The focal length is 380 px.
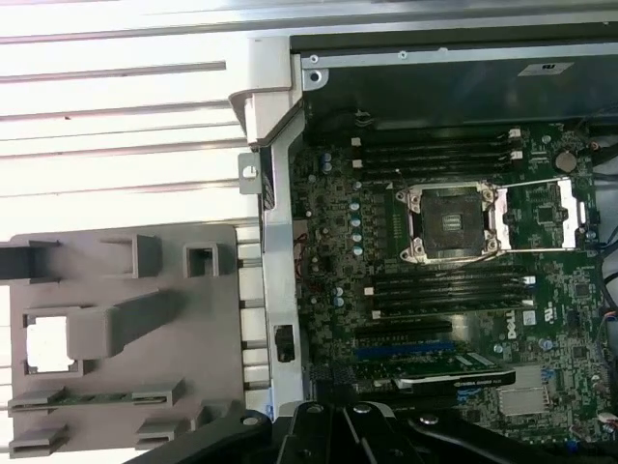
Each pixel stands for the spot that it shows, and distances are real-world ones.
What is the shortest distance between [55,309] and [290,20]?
0.36 metres

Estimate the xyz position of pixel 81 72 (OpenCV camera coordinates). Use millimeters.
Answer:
(-227, -163, 377)

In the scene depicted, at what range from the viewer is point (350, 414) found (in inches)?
4.45

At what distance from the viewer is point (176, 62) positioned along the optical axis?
14.92 inches

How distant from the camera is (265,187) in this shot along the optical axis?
0.22 meters

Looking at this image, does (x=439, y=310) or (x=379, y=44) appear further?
(x=439, y=310)

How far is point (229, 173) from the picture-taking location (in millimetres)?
376

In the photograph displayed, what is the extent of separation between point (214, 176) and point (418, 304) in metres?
0.23

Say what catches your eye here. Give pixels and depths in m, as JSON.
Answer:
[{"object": "cpu", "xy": [51, 342], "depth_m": 0.344}, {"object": "socket", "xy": [453, 220], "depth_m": 0.359}]

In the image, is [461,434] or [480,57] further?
[480,57]

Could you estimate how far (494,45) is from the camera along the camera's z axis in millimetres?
215

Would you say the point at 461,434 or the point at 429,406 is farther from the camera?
the point at 429,406

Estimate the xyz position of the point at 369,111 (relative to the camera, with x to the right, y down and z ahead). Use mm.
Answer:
(50, -103, 313)

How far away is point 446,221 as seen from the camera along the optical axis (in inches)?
14.12

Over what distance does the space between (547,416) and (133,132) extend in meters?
0.48

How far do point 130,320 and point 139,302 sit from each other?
2.8cm

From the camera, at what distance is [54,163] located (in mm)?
372

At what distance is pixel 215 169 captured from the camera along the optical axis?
0.38 m
